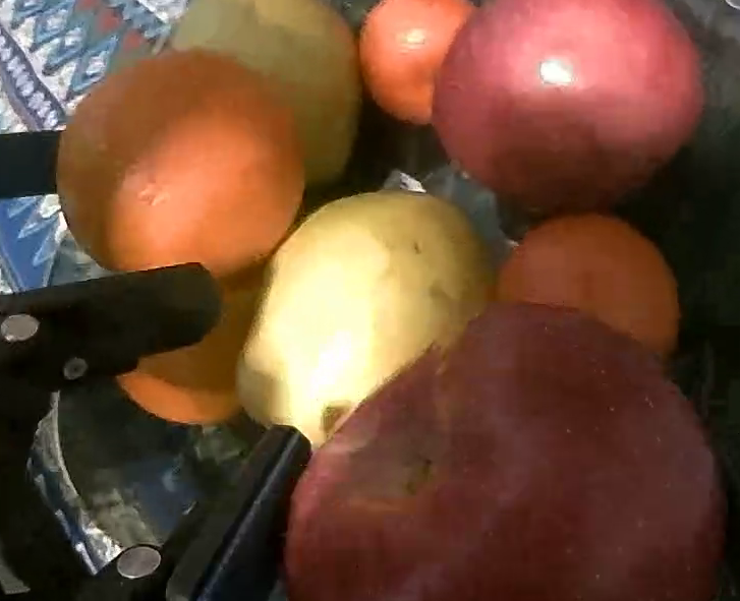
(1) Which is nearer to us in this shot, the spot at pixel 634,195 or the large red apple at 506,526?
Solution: large red apple at 506,526
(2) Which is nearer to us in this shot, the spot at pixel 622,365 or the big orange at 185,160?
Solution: spot at pixel 622,365
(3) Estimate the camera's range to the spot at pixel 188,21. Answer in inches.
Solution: 7.3
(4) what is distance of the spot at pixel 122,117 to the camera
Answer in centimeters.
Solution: 13.5
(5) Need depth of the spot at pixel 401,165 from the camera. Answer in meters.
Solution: 0.214
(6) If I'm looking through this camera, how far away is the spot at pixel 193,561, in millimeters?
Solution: 82
